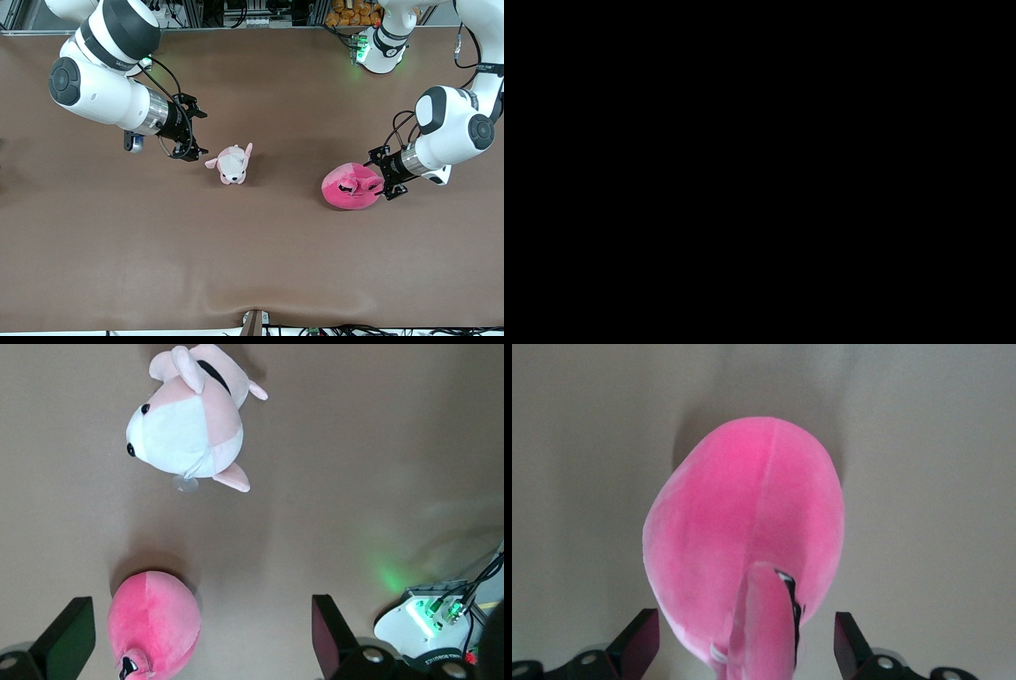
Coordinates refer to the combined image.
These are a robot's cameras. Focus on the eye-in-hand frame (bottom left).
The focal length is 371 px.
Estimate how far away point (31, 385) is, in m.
0.439
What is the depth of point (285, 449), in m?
0.555
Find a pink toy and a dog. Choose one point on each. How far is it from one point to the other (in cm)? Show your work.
Pink toy: at (153, 622), depth: about 54.5 cm
Dog: at (192, 427), depth: about 33.7 cm
Difference across the image: about 27.9 cm
Depth difference = 54.5 - 33.7 = 20.8 cm
Total distance = sqrt(difference across the image^2 + depth difference^2) = sqrt(27.9^2 + 20.8^2) = 34.8 cm
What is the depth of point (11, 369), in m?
0.426
